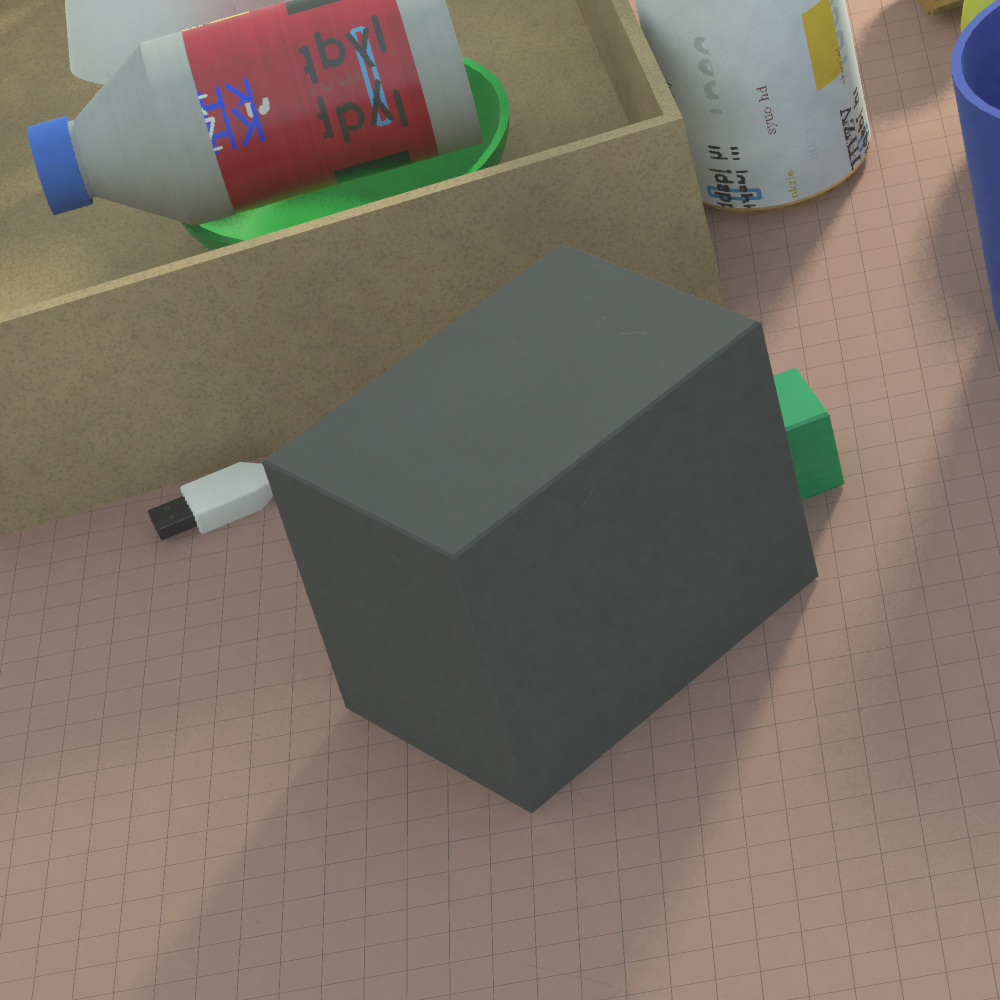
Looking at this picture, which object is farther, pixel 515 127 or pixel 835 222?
pixel 515 127

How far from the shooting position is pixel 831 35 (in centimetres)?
111.5

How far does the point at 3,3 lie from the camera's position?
1.381m

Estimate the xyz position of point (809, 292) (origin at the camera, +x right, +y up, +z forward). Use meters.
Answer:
(0.098, 0.065, 1.103)

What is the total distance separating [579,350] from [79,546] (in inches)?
8.43

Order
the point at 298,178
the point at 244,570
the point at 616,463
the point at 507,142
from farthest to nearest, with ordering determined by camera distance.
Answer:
the point at 507,142 → the point at 298,178 → the point at 244,570 → the point at 616,463

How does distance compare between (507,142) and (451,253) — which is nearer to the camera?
(451,253)

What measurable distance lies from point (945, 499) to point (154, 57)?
11.80 inches

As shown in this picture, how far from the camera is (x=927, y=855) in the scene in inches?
35.22

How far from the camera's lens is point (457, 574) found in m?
0.891

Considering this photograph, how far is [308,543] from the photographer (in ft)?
3.110

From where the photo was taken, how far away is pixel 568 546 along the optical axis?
915 millimetres

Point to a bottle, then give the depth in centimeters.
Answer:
[264, 110], 111.0 centimeters

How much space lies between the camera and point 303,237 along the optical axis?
3.472 ft

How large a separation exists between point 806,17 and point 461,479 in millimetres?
264

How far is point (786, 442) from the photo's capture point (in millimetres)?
962

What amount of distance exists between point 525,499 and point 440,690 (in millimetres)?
69

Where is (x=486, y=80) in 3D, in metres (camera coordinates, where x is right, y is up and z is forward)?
(-0.005, 0.142, 1.181)
